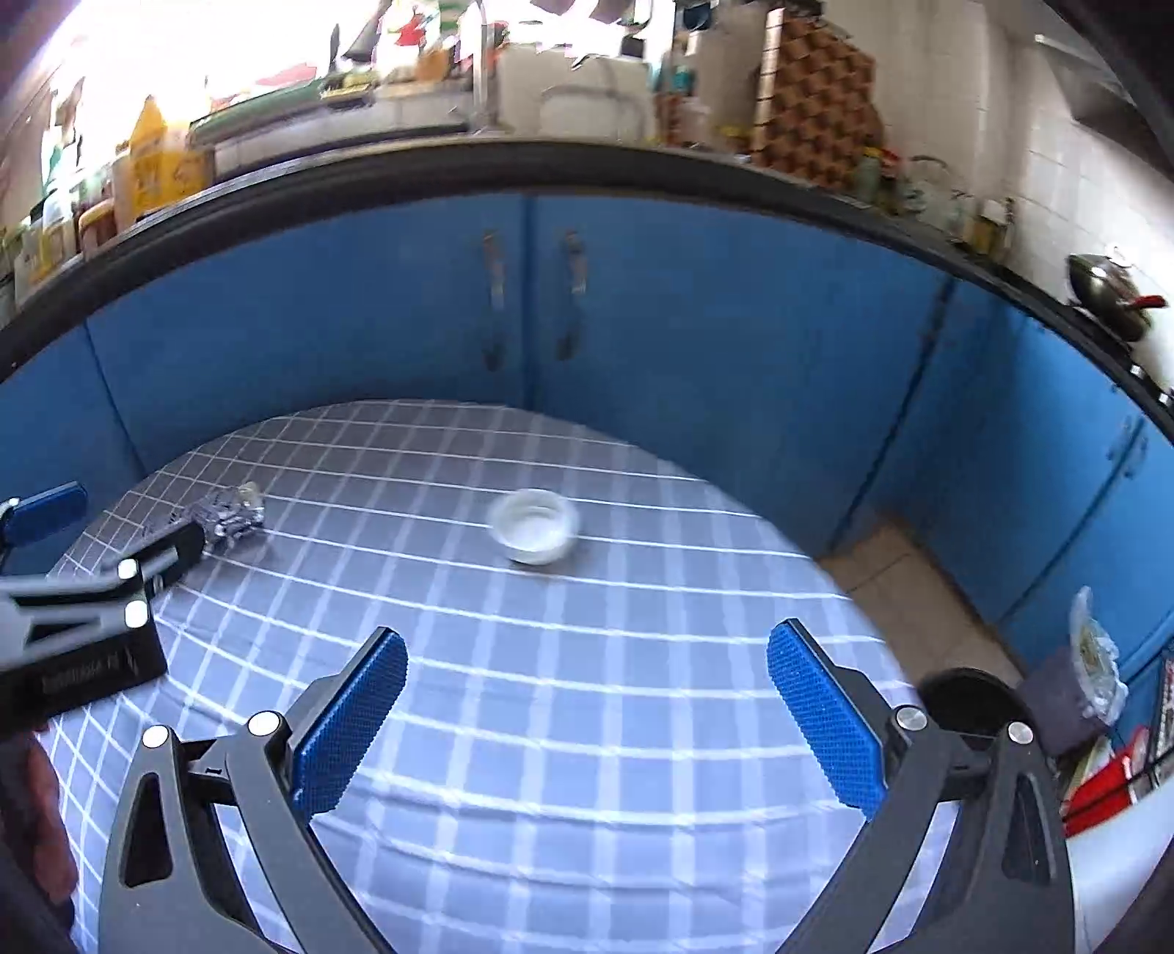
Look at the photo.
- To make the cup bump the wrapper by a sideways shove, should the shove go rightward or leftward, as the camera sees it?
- leftward
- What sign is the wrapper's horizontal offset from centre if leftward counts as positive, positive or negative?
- positive
